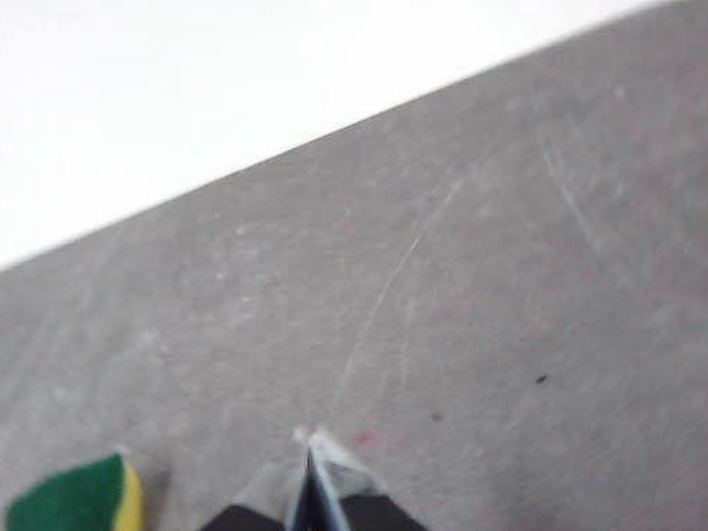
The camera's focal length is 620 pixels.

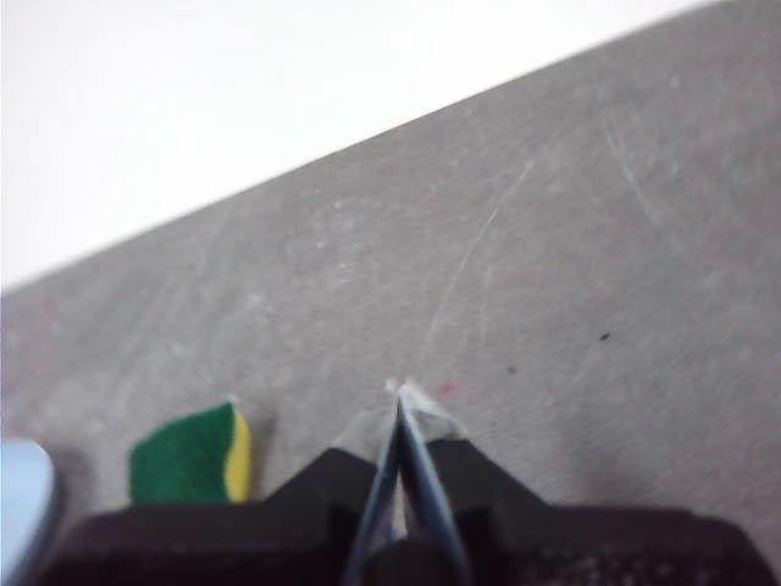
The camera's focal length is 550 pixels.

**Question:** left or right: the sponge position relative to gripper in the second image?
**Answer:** Left.

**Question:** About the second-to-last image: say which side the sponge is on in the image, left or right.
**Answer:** Left.

